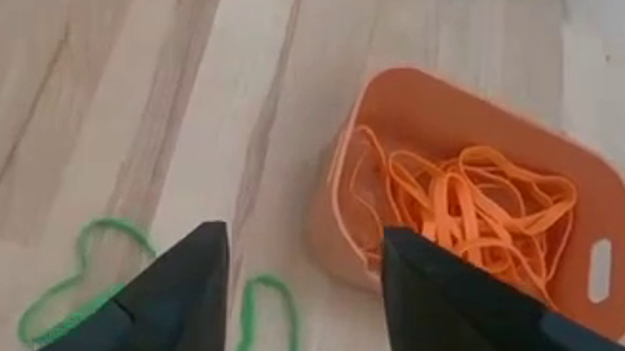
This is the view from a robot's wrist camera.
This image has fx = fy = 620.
Name the horizontal direction in the image that the orange basket located at (426, 118) should be moved to align with the gripper.
Answer: left
Quick check: if the gripper pushes 30 cm straight ahead, do the fingertips stop short of the orange basket located at (426, 118)?
Answer: no
